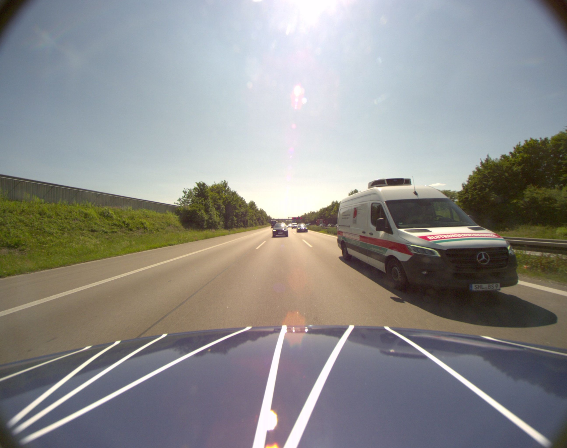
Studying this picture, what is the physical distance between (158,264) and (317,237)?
1611 centimetres

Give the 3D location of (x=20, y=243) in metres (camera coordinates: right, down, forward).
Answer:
(-14.50, 0.96, 10.92)

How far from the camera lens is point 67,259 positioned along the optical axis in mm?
10414

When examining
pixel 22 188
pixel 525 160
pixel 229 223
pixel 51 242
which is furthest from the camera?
pixel 229 223

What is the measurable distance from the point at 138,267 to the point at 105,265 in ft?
7.41

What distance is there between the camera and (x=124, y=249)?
545 inches

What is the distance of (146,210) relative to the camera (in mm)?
26296

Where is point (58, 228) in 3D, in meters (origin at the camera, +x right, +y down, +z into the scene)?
(-15.78, 0.18, 13.89)

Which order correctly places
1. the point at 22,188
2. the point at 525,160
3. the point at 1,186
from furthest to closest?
the point at 525,160
the point at 22,188
the point at 1,186

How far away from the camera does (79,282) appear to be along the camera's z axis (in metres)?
6.48

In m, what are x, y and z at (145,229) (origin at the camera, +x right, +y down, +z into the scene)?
(-15.56, 0.32, 22.26)

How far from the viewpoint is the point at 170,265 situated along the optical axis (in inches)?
349

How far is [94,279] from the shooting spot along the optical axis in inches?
273

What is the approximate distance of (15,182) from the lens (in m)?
13.9

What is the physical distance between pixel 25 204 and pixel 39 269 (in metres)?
10.1

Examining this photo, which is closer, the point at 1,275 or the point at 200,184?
the point at 1,275

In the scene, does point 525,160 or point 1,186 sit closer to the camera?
point 1,186

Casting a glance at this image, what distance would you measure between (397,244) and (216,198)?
45491 mm

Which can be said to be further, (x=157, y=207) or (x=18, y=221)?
(x=157, y=207)

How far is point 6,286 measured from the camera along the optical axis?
21.6 feet

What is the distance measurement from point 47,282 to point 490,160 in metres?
46.4

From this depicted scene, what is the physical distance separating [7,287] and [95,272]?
215 centimetres

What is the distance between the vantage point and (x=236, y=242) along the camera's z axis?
19.0 metres
